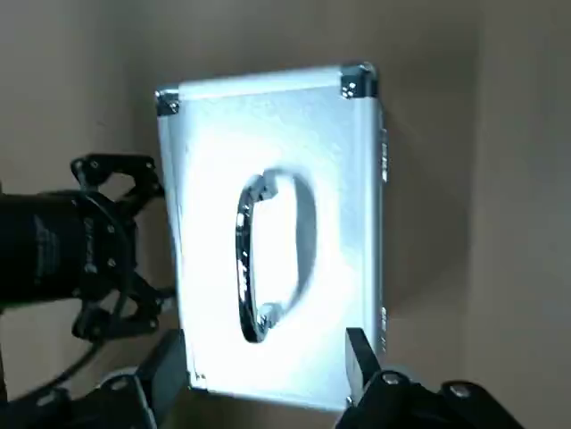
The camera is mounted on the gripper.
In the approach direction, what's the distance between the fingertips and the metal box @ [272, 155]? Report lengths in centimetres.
Around 8 centimetres to go.
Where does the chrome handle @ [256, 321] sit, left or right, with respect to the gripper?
Left.
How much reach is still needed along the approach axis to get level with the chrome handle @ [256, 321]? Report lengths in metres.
Around 0.06 metres to go.
